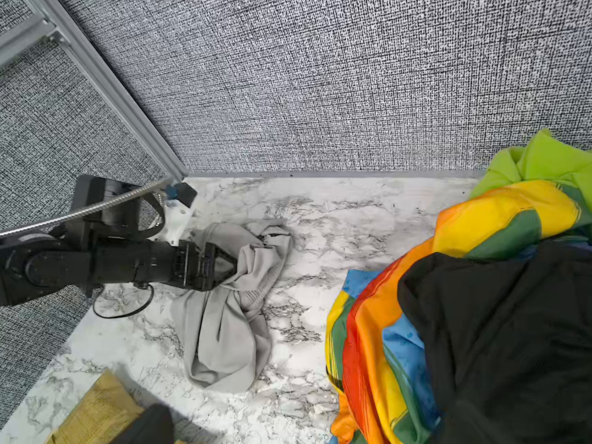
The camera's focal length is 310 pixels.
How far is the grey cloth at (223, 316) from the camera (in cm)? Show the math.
True size ≈ 26.4 cm
Edge pixels: (210, 388), (240, 226)
Size in the image = √((240 − 210)² + (388 − 226)²) = 165 px
Distance = focal length × true size / size in the image = 310 × 26.4 / 165 = 49.6 cm
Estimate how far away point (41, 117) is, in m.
0.63
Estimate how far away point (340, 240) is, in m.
0.54
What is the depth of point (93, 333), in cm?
62.7
